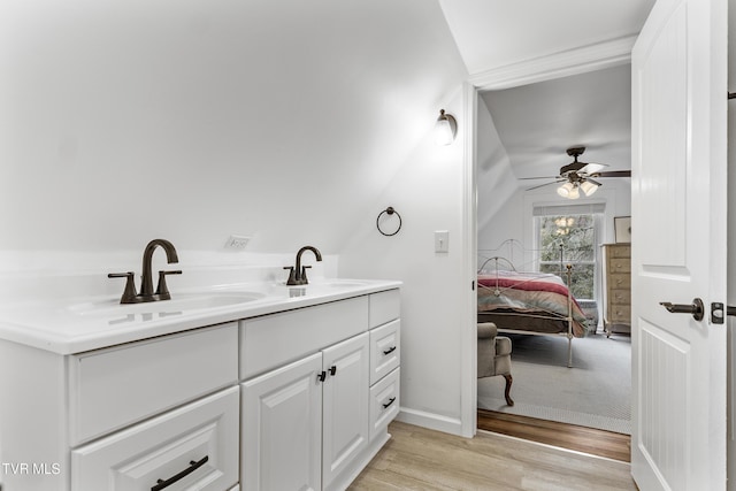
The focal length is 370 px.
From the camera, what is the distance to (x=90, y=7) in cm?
85

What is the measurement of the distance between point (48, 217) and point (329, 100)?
1040mm

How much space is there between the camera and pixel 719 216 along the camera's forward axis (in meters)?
1.04

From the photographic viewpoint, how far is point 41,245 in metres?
1.11

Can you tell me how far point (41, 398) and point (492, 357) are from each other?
2.36 meters

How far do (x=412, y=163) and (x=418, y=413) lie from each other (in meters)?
1.51

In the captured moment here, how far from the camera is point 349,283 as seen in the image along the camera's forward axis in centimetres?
213

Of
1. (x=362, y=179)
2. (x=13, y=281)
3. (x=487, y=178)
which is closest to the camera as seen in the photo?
(x=13, y=281)

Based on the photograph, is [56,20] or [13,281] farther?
[13,281]

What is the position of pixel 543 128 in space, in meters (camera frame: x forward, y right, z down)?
(3.37, 1.59, -1.06)

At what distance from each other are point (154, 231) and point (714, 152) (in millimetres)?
1816

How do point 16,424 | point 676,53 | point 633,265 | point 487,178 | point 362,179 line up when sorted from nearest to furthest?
point 16,424 < point 676,53 < point 633,265 < point 362,179 < point 487,178

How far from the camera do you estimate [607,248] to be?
4.86 meters

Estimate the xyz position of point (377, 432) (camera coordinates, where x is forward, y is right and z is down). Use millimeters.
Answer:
(1817, 48, 917)

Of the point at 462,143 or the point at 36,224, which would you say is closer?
the point at 36,224

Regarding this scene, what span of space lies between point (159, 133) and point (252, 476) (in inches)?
42.2

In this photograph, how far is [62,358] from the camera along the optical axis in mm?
692

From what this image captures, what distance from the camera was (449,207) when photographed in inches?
85.2

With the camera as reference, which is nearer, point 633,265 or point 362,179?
point 633,265

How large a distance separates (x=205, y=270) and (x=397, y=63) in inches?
49.5

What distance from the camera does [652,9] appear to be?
4.93 ft

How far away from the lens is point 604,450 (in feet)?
6.48

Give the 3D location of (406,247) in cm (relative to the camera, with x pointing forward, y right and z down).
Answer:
(229, 24, 1)
